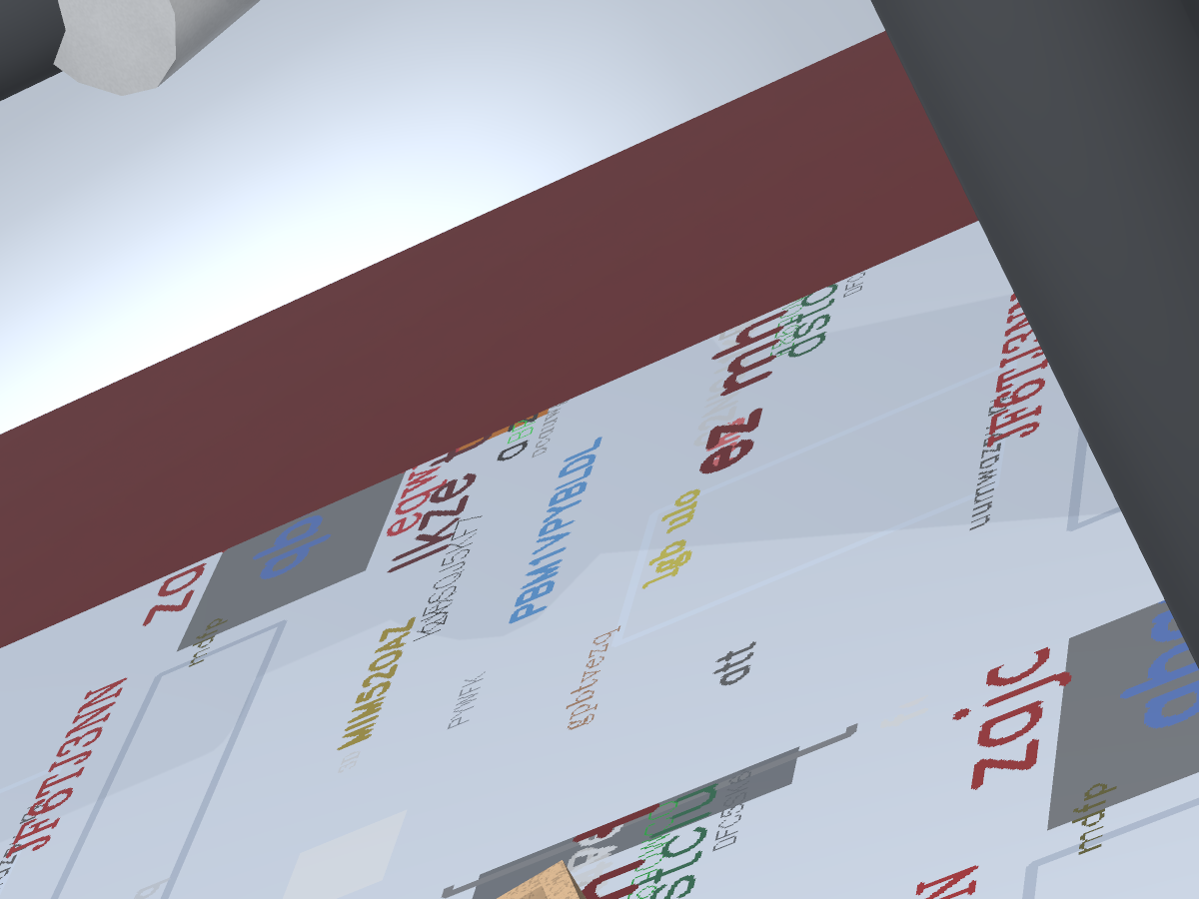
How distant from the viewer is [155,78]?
36.36 inches

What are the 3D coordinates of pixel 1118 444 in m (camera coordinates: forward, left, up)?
(0.638, -0.072, 0.001)

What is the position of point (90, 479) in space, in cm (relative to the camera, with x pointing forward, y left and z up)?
(511.7, 56.6, -3.4)

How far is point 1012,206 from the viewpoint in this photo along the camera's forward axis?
2.038 ft

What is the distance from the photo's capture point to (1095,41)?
0.607 metres

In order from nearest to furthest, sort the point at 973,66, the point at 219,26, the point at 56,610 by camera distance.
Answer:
the point at 973,66 → the point at 219,26 → the point at 56,610

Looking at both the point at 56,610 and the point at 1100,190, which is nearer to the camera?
the point at 1100,190

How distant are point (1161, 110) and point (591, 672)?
2.540 feet

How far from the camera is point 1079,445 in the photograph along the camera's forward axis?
4.386 feet

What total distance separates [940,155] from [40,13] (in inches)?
146.43

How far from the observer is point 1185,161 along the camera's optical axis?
616 mm

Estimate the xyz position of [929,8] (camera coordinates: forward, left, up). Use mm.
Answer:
(608, -44, 58)

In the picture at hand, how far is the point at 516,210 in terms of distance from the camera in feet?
16.993

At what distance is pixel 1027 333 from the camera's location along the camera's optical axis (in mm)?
1431

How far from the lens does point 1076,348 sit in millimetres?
631

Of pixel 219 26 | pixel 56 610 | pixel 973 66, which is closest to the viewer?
pixel 973 66

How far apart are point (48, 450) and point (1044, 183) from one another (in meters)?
4.728

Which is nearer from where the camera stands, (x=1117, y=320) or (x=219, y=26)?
(x=1117, y=320)

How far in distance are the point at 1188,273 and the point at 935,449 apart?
0.770 meters

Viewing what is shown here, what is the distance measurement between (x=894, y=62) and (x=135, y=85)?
4.053 m

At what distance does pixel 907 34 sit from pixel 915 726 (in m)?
0.631

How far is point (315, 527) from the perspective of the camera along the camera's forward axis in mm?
1610
